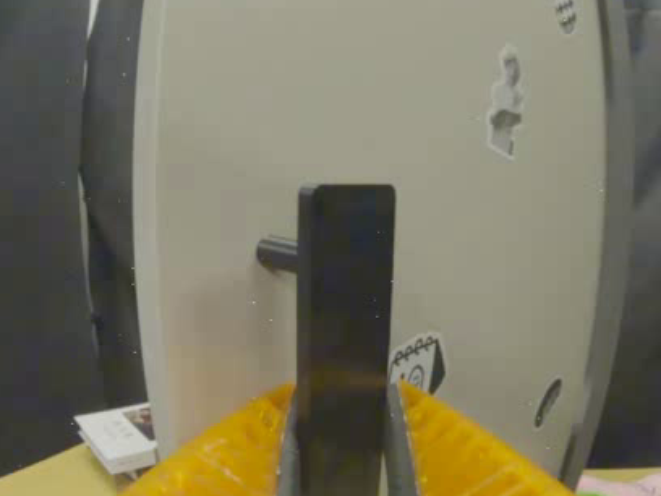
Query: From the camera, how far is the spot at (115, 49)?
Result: 1.120 meters.
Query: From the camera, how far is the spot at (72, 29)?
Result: 1.081 meters.
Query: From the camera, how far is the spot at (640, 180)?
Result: 0.818 meters.
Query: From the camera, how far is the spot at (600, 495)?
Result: 0.621 meters.
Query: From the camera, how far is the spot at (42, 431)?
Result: 1.102 meters.
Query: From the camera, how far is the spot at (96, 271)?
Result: 1.193 meters.
